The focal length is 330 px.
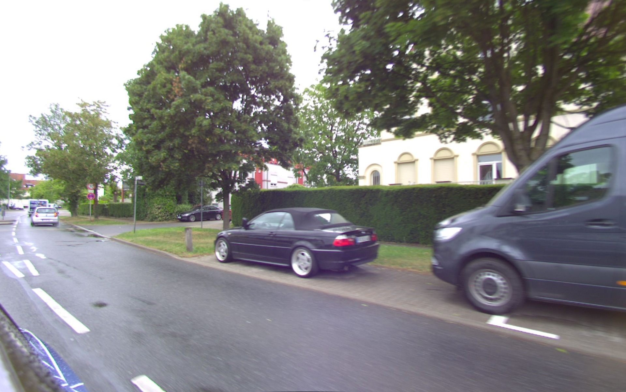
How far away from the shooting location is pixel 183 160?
13114 mm

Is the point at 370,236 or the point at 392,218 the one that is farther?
the point at 392,218

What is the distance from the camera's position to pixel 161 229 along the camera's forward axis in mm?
19183

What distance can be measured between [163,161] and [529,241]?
12168 millimetres

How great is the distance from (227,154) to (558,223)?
11.4 meters

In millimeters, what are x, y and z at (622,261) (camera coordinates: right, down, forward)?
(3320, 685, 3438)

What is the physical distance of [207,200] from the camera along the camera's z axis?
3510cm

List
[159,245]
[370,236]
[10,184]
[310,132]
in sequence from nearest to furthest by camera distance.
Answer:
[370,236] → [159,245] → [310,132] → [10,184]

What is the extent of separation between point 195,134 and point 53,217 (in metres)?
18.0

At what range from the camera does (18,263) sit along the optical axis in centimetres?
819

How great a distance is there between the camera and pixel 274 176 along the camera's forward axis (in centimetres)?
4837

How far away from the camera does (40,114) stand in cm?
3538

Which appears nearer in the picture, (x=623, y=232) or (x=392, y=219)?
(x=623, y=232)

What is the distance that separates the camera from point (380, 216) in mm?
13901

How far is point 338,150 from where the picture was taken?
33.2m

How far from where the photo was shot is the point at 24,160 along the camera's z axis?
105 feet

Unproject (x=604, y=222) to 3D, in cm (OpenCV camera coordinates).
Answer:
(324, 30, 355)

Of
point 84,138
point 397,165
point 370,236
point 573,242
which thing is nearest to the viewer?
point 573,242

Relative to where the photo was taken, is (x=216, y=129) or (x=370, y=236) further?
(x=216, y=129)

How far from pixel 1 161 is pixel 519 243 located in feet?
273

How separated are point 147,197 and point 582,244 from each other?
3173cm

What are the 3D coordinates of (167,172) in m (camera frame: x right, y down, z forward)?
(-6.67, -1.01, 15.41)

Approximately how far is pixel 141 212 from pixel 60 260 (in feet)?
80.3
